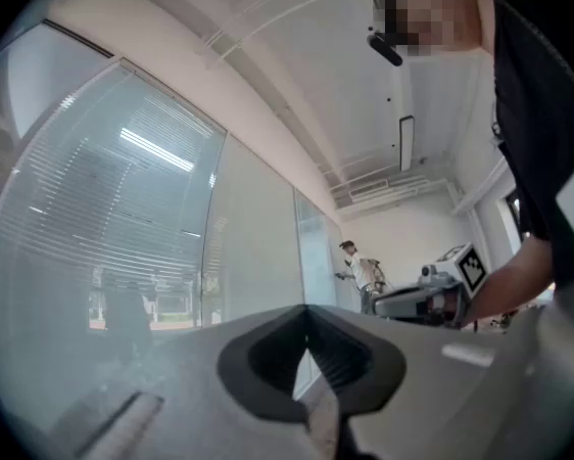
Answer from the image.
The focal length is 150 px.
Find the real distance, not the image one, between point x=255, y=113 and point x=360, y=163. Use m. 2.38 m.
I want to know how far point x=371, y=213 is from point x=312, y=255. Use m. 2.44 m.
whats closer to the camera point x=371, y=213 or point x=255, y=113 Point x=255, y=113.
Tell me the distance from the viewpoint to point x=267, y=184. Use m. 1.49 m.
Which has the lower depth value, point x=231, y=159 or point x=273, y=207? Point x=231, y=159.
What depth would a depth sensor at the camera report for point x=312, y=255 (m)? 1.92 m.
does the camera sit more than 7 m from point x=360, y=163 No.
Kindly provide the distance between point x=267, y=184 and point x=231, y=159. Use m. 0.44 m.
